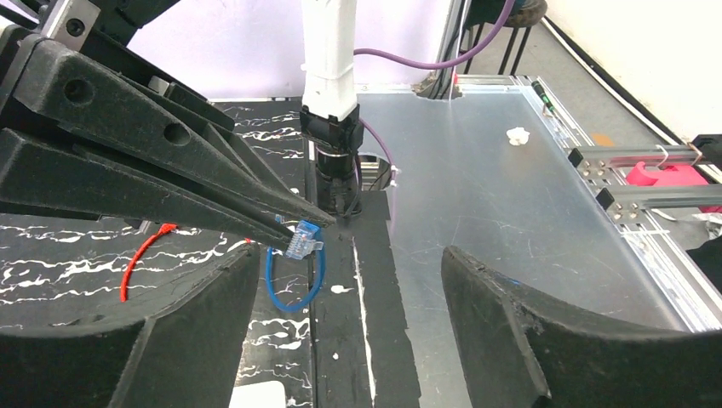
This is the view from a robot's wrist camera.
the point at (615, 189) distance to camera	643 millimetres
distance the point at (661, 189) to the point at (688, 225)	230 millimetres
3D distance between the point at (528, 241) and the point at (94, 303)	622 millimetres
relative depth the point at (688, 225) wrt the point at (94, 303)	316 millimetres
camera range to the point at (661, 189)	645 millimetres
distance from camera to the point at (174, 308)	81 millimetres
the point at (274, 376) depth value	422 millimetres
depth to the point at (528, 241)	579 millimetres
